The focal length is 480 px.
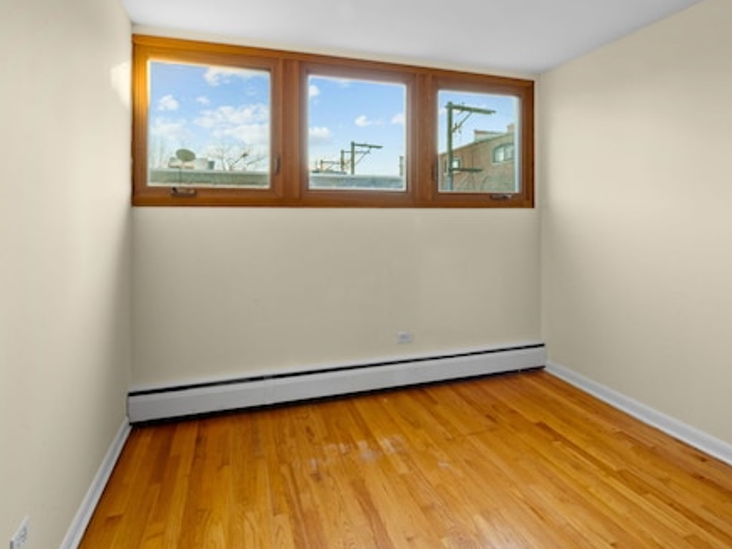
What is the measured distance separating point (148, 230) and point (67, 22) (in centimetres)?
149

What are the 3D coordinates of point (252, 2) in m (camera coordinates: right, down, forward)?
(-0.63, -1.55, 2.81)

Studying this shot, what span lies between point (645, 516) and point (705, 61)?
2.47 meters

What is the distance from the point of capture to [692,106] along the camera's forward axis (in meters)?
2.68

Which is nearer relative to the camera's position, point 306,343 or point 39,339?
point 39,339

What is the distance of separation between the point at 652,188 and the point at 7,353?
337 centimetres

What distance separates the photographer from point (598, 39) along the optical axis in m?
3.24

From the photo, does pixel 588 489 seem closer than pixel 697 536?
No

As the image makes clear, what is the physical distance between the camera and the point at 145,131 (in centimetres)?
331

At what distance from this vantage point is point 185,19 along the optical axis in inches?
122

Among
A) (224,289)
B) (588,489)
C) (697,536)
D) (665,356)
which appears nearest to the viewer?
(697,536)

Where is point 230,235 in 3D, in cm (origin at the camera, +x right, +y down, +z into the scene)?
(-92, -27, 345)

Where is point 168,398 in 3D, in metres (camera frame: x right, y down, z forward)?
(-1.29, 0.82, 3.35)

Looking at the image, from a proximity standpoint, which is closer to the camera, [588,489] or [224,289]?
[588,489]

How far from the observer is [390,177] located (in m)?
3.83

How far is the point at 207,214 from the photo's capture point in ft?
11.2

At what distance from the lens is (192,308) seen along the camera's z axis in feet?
11.2

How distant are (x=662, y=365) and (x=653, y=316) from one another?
0.32 metres

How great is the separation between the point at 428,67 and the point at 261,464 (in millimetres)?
3078

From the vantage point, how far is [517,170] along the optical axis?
417 centimetres

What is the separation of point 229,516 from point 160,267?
1745 mm

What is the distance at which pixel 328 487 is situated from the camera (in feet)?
8.08

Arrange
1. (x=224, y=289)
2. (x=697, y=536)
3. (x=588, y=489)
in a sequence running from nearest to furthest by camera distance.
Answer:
(x=697, y=536) < (x=588, y=489) < (x=224, y=289)
